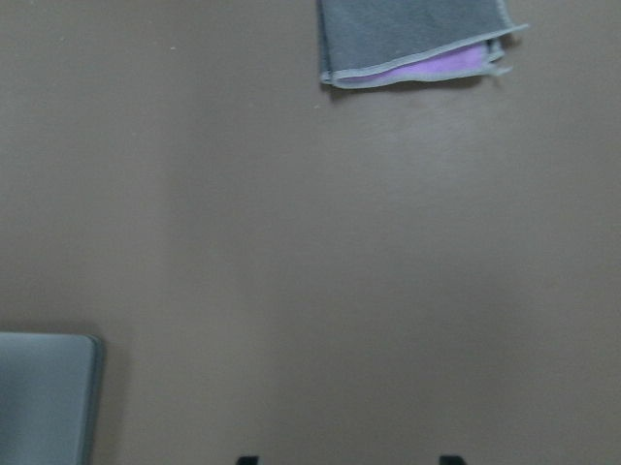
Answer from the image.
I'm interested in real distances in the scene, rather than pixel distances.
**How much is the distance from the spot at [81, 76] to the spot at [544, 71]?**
That's roughly 34.5 centimetres.

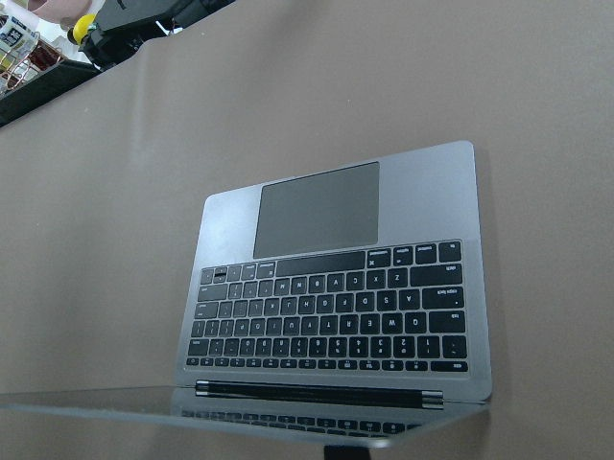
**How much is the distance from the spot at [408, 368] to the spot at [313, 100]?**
That's roughly 31.4 centimetres.

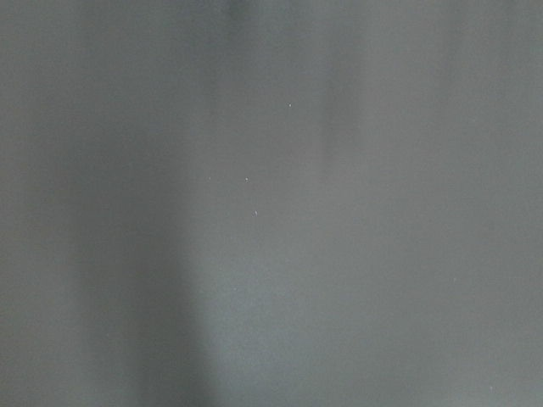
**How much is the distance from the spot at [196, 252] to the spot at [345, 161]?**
That's roughly 15.6 centimetres.

